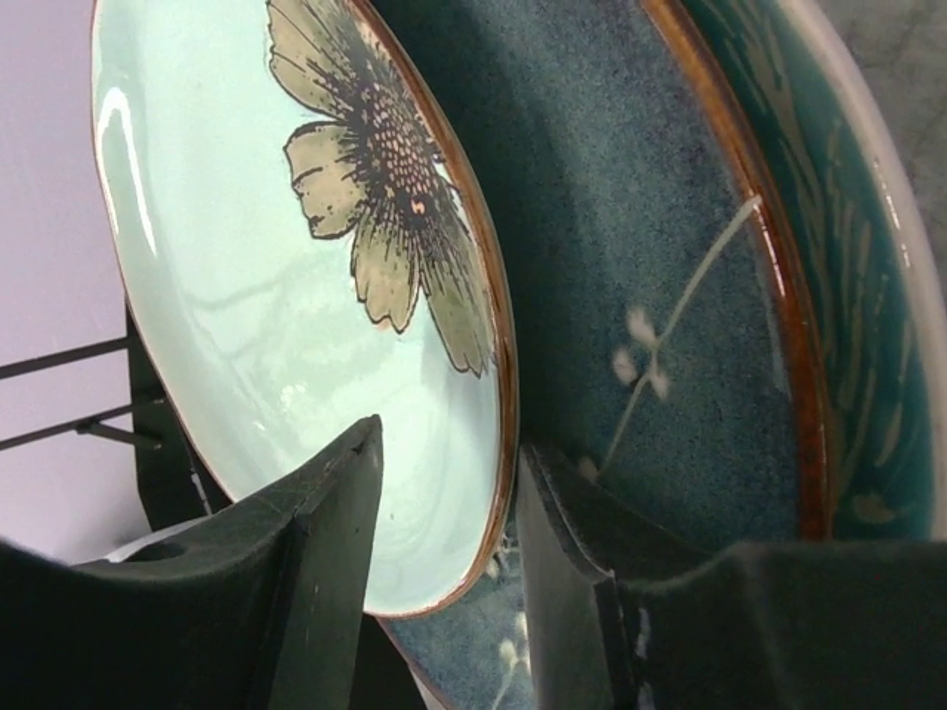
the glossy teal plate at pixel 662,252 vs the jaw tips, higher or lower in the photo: Higher
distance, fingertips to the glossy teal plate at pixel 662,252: 7.1cm
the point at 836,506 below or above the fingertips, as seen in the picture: Below
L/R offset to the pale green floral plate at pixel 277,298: Left by 5.3cm
